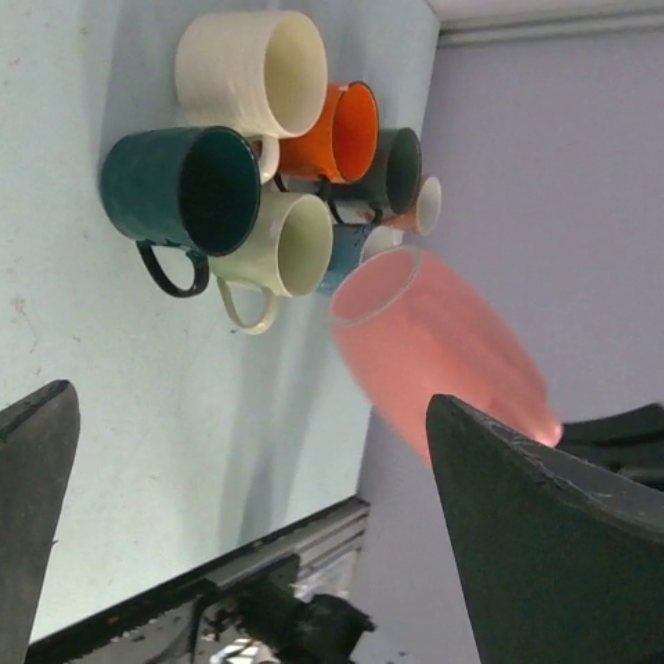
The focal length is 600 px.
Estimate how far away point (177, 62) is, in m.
0.46
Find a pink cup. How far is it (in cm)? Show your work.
Pixel: (429, 345)
Edge pixels: (382, 413), (502, 321)
Apparent span = √((502 − 382)² + (413 − 321)²) = 151 px
Real span ≈ 7.4 cm
Depth = focal length × real span / apparent span = 600 × 7.4 / 151 = 29.4 cm
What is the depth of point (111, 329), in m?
0.47
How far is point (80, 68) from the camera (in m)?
0.40
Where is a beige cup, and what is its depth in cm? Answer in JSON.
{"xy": [257, 266], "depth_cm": 48.7}
